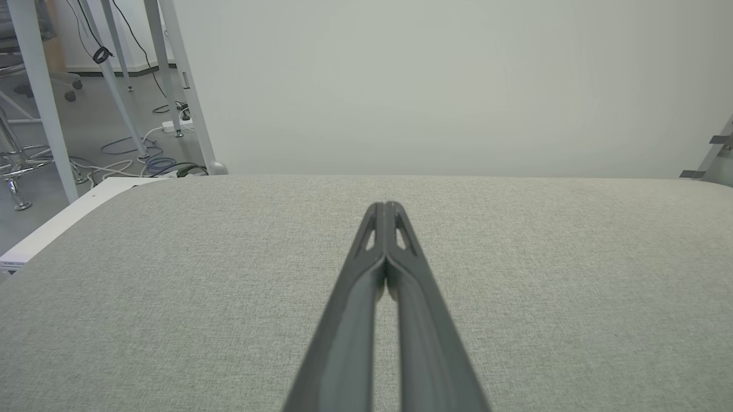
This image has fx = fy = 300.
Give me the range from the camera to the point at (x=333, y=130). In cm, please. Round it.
Approximately 67 centimetres.

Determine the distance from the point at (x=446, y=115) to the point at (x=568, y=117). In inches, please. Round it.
Approximately 10 inches.

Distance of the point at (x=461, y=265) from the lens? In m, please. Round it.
Approximately 0.30 metres.

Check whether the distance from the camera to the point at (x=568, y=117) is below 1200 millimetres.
Yes.

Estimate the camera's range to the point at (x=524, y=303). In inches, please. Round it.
Approximately 10 inches.

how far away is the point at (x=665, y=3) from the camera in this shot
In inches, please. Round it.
Approximately 18 inches.

